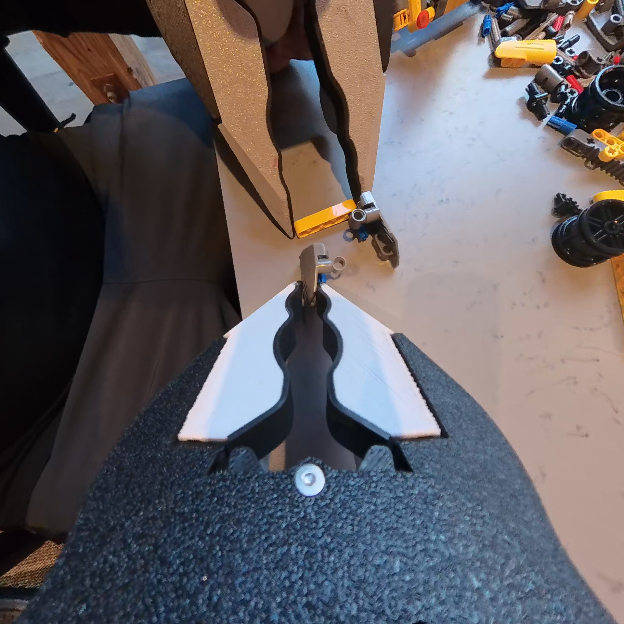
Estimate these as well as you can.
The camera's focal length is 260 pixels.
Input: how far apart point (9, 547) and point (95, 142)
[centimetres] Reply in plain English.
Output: The estimated distance from point (95, 142) to point (9, 547) is 42.6 cm.
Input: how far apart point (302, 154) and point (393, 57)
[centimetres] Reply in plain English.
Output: The estimated distance from point (393, 57) to point (302, 154) is 10.2 cm.
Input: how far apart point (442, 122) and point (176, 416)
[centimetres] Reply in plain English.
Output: The estimated distance from point (176, 416) to point (442, 122) is 22.4 cm.
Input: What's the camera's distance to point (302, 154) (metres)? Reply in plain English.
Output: The range from the camera to point (302, 154) is 0.176 m.
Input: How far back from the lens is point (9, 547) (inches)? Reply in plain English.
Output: The depth of point (9, 547) is 10.5 in.
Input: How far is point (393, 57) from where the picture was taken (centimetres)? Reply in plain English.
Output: In this image, the depth of point (393, 57) is roughly 18.8 cm.
